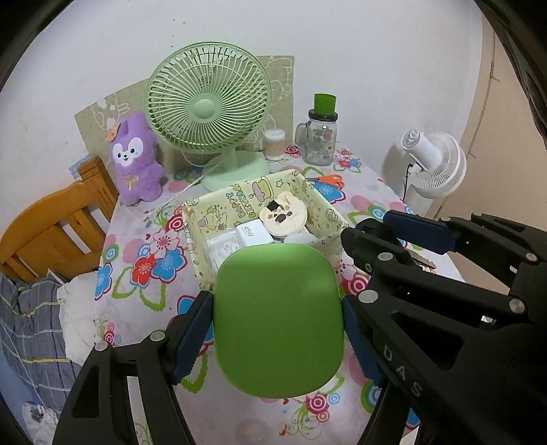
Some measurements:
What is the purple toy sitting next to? The purple toy is next to the large green fan on the table.
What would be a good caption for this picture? A robot gripper holds a round green object above a flowery table with fans and an open box.
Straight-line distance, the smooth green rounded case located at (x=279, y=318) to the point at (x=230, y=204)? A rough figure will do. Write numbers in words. Two hundred fifty-two millimetres.
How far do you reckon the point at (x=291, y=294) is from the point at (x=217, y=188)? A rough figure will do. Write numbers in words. Four hundred two millimetres.
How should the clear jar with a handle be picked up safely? Gently, by its handle, keeping it upright
